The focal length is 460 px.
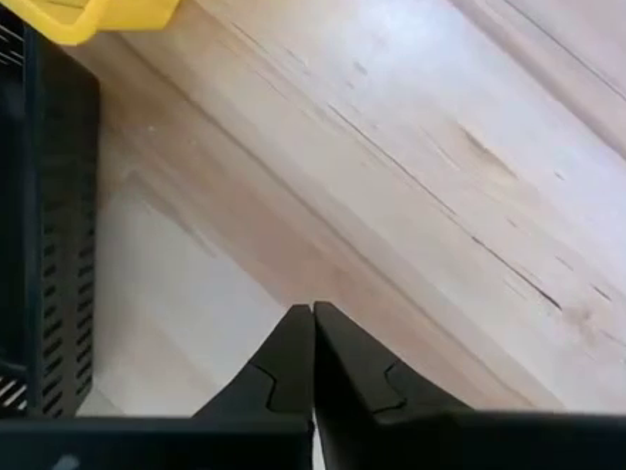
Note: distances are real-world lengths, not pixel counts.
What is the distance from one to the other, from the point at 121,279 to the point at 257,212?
6.4 centimetres

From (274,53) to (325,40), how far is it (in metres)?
0.018

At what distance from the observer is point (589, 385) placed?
16.3 cm

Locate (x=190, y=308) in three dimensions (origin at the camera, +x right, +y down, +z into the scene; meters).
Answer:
(-0.048, 0.029, 0.178)

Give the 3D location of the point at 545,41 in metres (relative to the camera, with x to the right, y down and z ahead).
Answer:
(0.070, -0.058, 0.148)

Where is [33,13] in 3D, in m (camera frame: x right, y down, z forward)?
(-0.068, -0.054, 0.106)

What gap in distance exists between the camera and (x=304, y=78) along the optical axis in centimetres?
15.8

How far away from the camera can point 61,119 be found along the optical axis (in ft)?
0.435

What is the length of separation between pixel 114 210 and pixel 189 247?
0.034m

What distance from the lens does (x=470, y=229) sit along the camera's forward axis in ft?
0.524

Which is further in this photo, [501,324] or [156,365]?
[156,365]

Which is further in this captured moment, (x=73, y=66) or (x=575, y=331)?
(x=575, y=331)

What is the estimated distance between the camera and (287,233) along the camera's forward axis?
6.61 inches

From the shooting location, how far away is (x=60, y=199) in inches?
5.37

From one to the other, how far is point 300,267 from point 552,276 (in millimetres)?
84

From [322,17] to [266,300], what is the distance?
100 mm

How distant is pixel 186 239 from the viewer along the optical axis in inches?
6.82

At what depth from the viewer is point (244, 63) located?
16.0 centimetres

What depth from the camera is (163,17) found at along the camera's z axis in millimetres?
151

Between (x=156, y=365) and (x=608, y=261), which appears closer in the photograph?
(x=608, y=261)

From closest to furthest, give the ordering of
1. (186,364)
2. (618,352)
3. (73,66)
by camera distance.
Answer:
1. (73,66)
2. (618,352)
3. (186,364)

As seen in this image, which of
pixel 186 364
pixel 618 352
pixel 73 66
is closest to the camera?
pixel 73 66

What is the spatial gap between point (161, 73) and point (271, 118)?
4.5 cm
